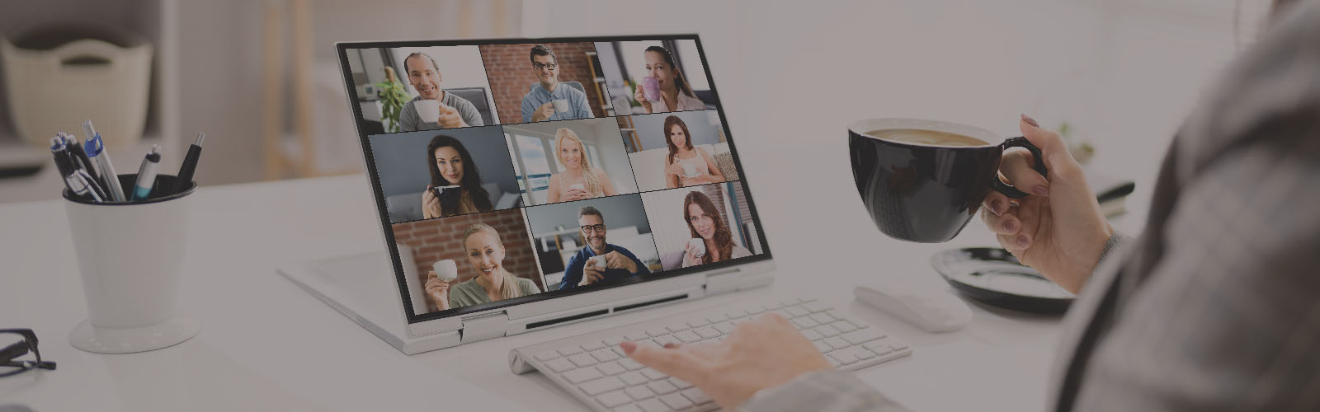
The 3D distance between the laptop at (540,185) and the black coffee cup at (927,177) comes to 0.258 m.
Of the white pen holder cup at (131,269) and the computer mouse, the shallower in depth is the white pen holder cup.
